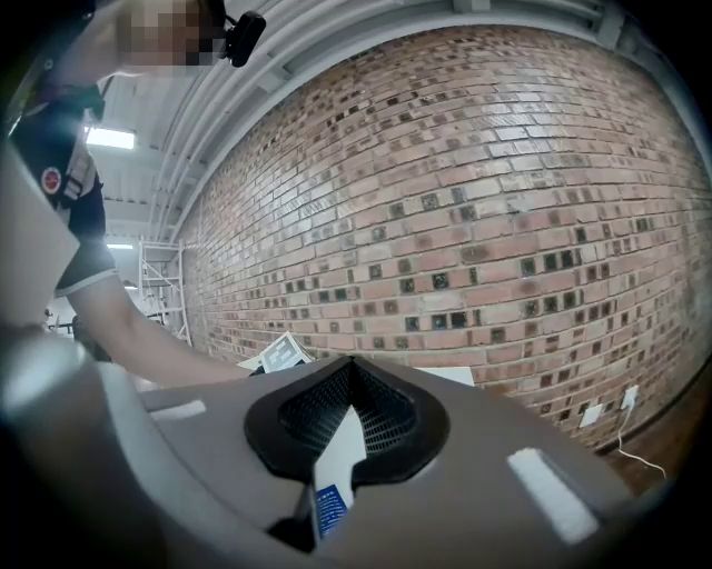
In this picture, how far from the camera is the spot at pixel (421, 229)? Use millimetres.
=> 472
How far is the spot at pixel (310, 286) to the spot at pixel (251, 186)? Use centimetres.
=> 80
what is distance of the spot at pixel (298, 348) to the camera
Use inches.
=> 9
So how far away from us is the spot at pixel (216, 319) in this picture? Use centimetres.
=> 118
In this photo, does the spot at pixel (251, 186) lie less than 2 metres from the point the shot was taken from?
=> yes
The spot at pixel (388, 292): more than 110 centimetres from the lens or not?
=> no
